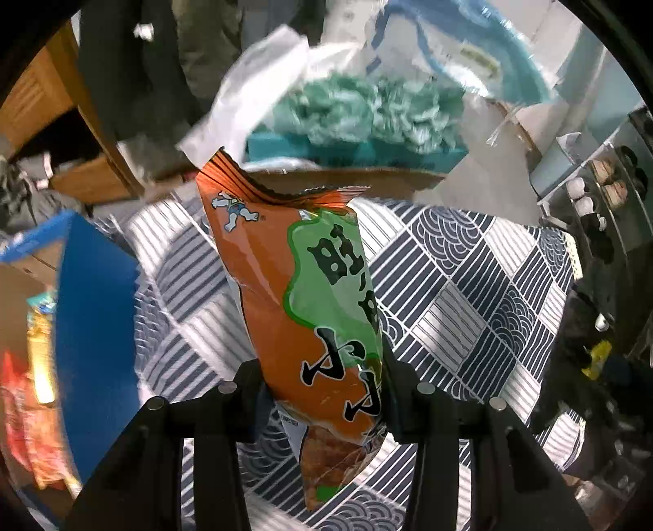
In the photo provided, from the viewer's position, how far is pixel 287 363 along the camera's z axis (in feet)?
0.27

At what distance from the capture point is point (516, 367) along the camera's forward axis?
224mm

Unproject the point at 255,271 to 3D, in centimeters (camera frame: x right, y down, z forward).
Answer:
(-2.3, -0.2, 8.1)

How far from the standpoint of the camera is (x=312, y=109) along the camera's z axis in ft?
0.80

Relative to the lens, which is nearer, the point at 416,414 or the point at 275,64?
the point at 416,414

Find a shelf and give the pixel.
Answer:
(604, 192)

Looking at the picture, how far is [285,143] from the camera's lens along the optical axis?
0.28 m

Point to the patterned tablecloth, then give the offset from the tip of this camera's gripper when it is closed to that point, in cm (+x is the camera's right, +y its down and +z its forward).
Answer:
[482, 294], offset (17.8, -1.3, 11.2)

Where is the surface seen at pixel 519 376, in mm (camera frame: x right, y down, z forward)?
(239, 124, 220)

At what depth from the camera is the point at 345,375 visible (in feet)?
0.27

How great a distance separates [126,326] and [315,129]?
286 millimetres

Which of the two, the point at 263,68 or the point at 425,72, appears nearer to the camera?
the point at 425,72

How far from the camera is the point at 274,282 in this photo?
8.1 cm

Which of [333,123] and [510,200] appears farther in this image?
[510,200]

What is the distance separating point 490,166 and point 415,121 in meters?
0.89

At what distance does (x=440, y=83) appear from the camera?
21.5 centimetres

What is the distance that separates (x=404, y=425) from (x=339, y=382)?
1.07 inches

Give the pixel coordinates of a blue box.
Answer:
(94, 327)

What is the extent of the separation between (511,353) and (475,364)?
0.06 metres

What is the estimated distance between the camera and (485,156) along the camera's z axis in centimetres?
84.9
